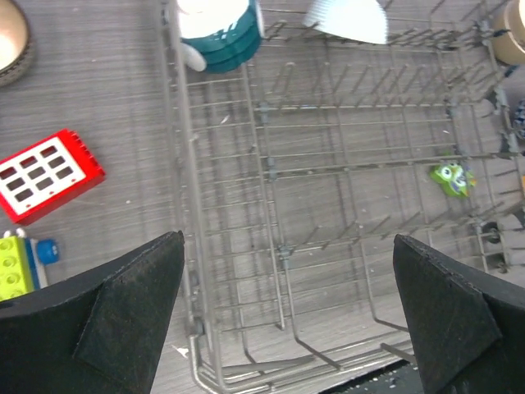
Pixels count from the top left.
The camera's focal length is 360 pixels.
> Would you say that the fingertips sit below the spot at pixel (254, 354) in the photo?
No
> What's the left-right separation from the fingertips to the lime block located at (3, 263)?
10.4 in left
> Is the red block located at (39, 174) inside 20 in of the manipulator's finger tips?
Yes
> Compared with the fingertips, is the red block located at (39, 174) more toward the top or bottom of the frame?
Top
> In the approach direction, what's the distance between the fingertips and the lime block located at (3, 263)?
Approximately 3.1 in
